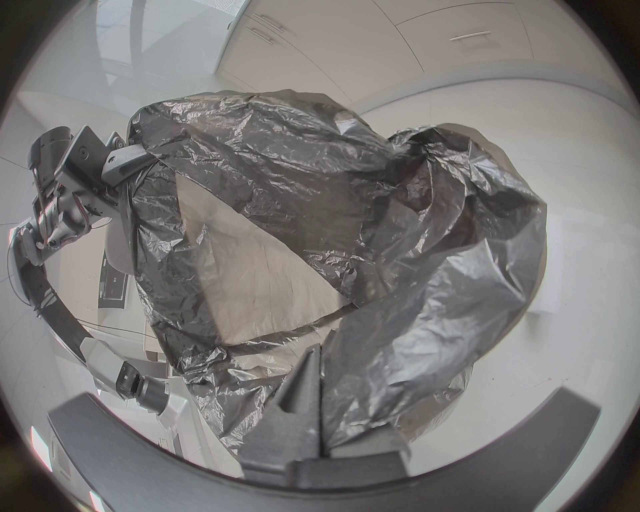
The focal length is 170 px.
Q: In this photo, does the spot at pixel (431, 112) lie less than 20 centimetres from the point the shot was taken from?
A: no
